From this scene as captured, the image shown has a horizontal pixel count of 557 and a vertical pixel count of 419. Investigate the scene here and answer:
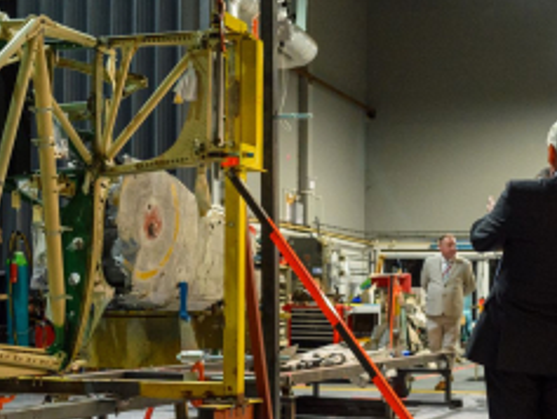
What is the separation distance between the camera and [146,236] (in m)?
6.15

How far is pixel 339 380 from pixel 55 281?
2.56 m

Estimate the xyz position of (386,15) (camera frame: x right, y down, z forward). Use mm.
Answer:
(2417, -4324, 23981)

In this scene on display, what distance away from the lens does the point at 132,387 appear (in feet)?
18.0

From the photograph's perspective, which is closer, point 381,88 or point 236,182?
point 236,182

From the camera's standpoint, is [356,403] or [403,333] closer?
[356,403]

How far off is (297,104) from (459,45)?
562 cm

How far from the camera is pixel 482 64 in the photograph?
23202 mm

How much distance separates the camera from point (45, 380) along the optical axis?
18.2 feet

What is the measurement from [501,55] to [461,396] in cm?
1245

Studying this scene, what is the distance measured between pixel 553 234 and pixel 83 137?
10.9ft

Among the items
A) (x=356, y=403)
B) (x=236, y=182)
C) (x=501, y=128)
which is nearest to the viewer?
(x=236, y=182)

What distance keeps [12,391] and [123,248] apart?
977 mm

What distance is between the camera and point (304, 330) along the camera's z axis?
1009cm

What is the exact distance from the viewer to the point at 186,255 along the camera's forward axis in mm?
6421

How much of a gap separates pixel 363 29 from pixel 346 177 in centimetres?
355

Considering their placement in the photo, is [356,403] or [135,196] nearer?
[135,196]

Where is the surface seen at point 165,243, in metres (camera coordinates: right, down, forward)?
(-0.64, 0.19, 6.28)

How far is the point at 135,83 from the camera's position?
6715 mm

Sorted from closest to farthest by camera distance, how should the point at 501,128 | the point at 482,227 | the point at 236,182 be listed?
the point at 482,227, the point at 236,182, the point at 501,128

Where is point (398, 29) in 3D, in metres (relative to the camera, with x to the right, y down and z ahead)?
(2.67, -3.99, 23.87)

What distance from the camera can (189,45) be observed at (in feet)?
19.3

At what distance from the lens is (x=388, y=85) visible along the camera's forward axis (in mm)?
23918
